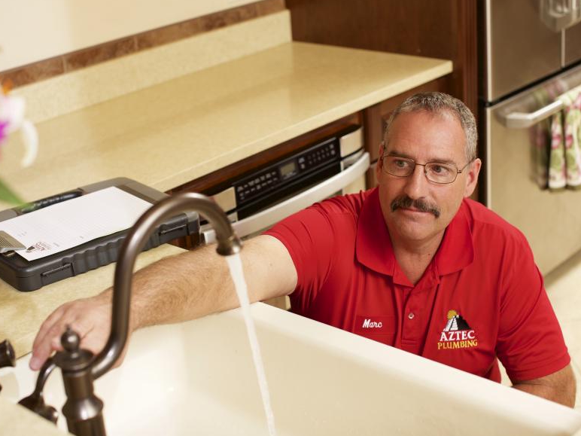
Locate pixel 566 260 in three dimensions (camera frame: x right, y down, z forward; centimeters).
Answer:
(107, 16, 315)

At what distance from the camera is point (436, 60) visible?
250cm

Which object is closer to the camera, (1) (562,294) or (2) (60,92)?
(2) (60,92)

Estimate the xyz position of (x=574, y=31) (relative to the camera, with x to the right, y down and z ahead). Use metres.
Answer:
(0.96, -0.63, 2.74)

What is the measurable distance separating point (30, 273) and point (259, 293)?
392 mm

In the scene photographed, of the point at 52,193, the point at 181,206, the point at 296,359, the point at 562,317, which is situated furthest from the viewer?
the point at 562,317

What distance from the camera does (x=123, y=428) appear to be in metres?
1.33

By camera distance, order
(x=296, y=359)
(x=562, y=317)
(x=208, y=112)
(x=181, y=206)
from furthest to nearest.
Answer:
(x=562, y=317)
(x=208, y=112)
(x=296, y=359)
(x=181, y=206)

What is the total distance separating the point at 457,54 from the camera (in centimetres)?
245

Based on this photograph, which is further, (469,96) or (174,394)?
(469,96)

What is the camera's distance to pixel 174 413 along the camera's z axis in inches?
53.9

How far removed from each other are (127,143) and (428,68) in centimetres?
95

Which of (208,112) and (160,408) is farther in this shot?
(208,112)

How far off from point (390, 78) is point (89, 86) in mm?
885

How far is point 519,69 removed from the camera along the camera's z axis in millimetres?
2588

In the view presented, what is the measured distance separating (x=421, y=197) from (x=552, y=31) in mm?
1378

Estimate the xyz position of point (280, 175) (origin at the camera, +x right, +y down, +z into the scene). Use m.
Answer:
(-0.03, -0.11, 2.07)

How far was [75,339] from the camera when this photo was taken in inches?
32.7

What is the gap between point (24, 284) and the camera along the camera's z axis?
136 cm

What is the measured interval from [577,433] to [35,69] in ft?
6.00

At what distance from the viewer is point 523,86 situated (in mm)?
2623

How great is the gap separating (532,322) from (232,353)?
594 mm

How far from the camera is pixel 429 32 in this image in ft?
8.19
